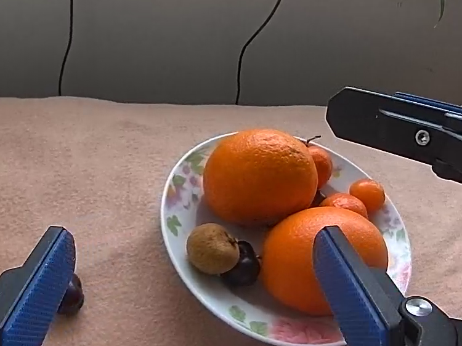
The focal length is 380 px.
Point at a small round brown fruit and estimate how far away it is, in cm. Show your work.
Pixel: (213, 250)
Opposite edges: (194, 267), (229, 232)
Size in pixels = √((229 - 194)² + (267 - 232)²) = 49 px
Actual size ≈ 2.6 cm
Distance = focal length · actual size / size in pixels = 380 · 2.6 / 49 = 20.2 cm
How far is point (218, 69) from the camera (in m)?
0.51
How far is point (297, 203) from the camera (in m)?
0.22
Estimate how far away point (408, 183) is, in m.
0.34
